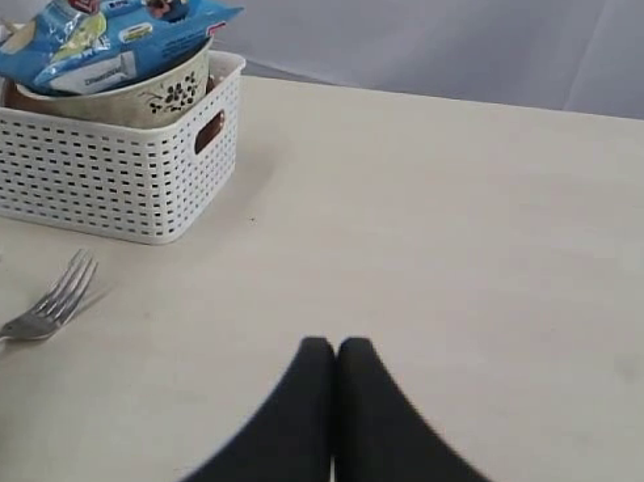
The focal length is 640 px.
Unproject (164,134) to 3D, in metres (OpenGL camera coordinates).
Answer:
(-0.095, 0.065, -0.388)

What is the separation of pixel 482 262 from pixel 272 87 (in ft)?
1.081

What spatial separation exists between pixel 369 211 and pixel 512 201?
114mm

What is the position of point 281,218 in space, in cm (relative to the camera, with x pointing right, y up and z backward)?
(-3.0, 1.7, -47.9)

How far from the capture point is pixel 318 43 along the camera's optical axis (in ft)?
2.592

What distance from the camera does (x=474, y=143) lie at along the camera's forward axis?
58.0 cm

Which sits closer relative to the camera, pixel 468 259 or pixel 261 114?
pixel 468 259

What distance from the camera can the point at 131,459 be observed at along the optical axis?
12.35 inches

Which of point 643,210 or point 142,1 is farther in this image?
point 643,210

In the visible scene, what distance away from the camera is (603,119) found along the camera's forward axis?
0.624m

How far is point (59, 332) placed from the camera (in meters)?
0.380

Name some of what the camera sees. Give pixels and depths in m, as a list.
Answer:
- basket (70, 163): 0.411 m
- bowl (130, 97): 0.384 m

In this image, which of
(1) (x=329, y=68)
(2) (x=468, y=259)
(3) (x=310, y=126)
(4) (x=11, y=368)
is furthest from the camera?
(1) (x=329, y=68)

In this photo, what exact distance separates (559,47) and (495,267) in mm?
370

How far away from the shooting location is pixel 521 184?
0.526m

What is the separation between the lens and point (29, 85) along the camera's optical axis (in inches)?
14.64

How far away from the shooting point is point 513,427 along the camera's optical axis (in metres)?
0.335

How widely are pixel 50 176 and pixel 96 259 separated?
6.2 centimetres
